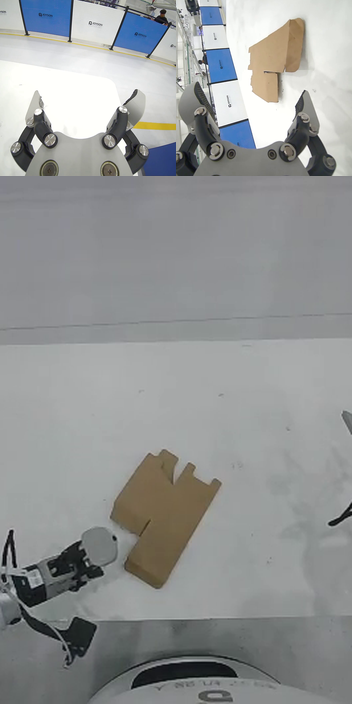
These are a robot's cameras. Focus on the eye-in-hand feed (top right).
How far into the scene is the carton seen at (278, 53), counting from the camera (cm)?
17 centimeters.

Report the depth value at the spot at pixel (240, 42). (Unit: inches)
17 inches.

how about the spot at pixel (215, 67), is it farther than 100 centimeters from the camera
Yes.

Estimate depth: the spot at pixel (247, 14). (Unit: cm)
30 centimeters.

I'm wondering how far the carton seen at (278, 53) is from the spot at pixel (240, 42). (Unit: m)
0.33 meters.

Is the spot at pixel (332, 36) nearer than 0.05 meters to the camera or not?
No.

